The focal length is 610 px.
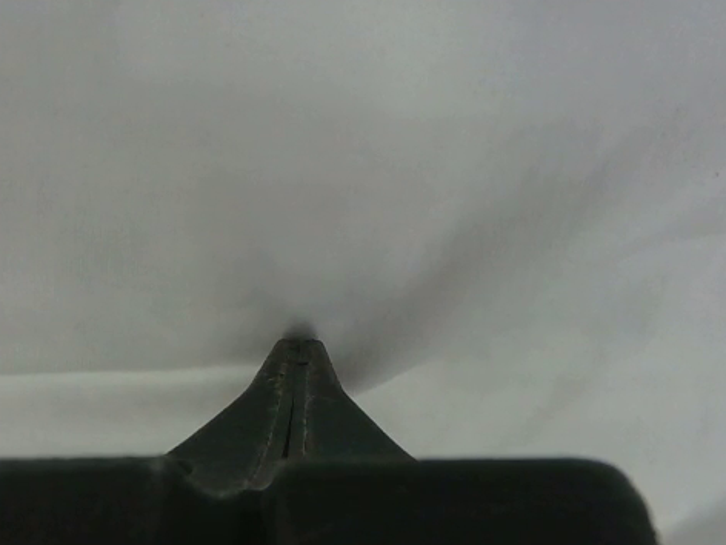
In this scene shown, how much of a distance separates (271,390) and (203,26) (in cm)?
6.5

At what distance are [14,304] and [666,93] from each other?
0.146m

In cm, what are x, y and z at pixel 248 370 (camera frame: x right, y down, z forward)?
(-2.9, 2.5, 15.1)

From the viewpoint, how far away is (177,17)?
0.339ft

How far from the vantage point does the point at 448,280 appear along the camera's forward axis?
0.142m

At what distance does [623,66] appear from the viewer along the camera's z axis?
0.119 meters

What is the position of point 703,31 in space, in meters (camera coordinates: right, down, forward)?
(0.064, -0.045, 0.117)

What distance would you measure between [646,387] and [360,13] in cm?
12.9

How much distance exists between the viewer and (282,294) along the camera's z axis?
0.456 feet

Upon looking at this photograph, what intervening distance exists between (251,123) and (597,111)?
0.069 meters

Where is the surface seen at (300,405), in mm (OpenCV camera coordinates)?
(-10, 22, 100)

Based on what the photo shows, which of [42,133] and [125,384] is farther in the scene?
[125,384]

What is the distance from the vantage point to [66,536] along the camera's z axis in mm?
30

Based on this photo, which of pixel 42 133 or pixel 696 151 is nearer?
pixel 42 133

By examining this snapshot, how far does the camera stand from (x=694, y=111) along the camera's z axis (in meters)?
0.126

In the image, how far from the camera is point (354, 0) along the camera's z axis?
0.106 metres

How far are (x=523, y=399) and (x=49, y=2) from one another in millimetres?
145

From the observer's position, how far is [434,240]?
136mm

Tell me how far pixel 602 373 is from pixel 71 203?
0.139 m

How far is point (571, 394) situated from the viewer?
17.0 centimetres
